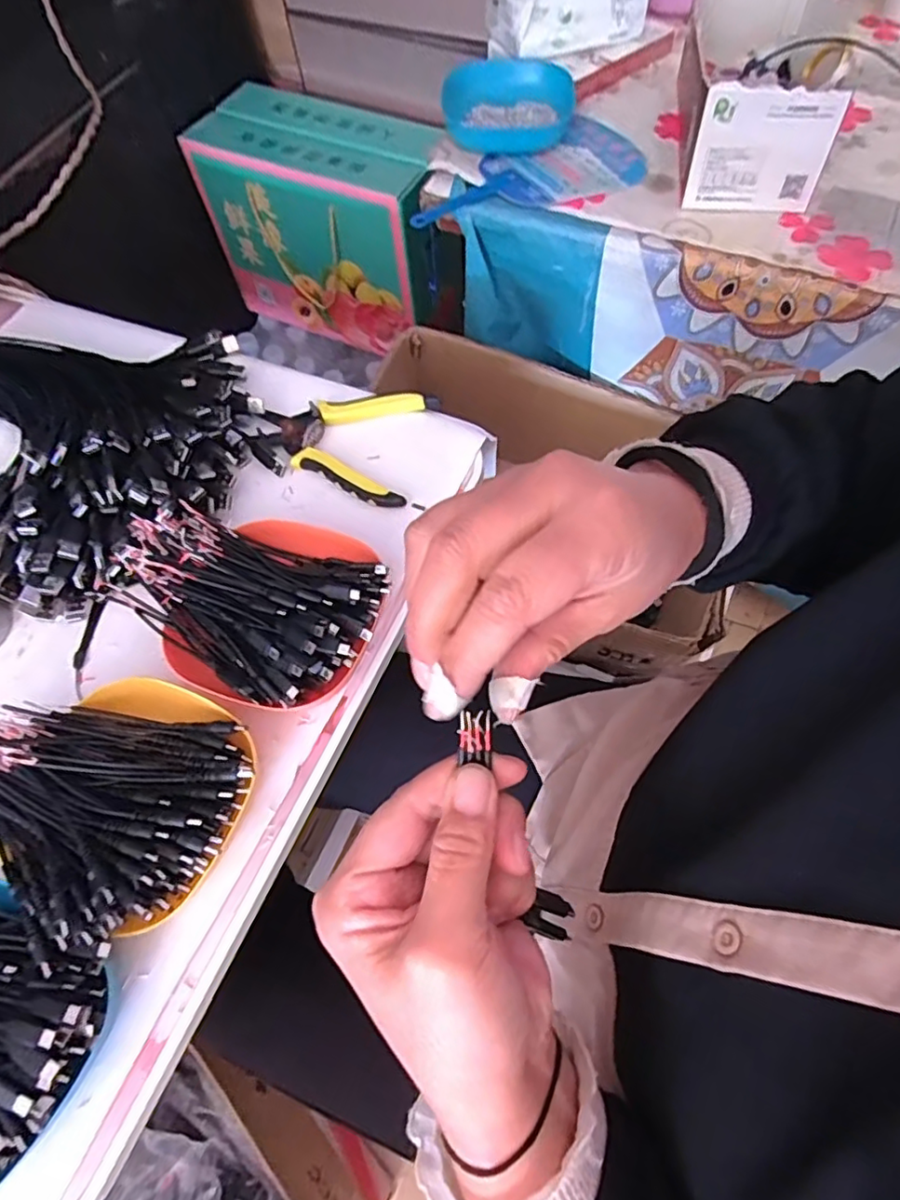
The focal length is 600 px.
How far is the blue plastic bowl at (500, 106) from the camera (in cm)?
63.8
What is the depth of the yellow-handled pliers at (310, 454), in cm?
50.1
